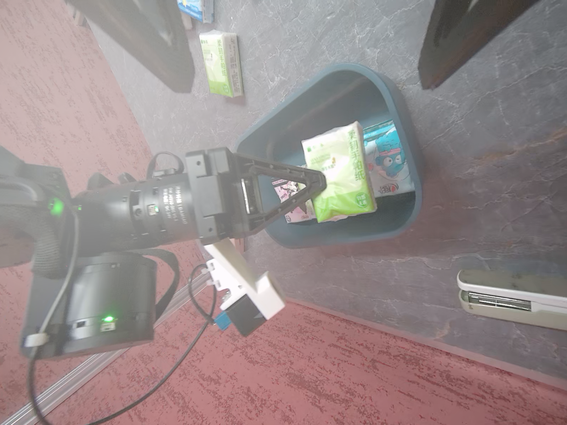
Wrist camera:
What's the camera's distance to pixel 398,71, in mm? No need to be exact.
roughly 227 mm

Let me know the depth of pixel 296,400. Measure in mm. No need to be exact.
roughly 383 mm

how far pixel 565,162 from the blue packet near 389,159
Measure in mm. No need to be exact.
roughly 136 mm

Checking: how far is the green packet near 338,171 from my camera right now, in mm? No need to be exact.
roughly 240 mm

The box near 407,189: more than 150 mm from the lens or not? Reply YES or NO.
YES

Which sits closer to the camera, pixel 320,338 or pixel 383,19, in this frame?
pixel 383,19

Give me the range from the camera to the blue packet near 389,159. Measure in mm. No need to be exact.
roughly 235 mm

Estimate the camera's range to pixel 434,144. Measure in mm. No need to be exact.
roughly 231 mm

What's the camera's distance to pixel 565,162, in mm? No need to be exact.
roughly 173 mm

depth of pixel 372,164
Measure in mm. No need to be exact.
roughly 248 mm

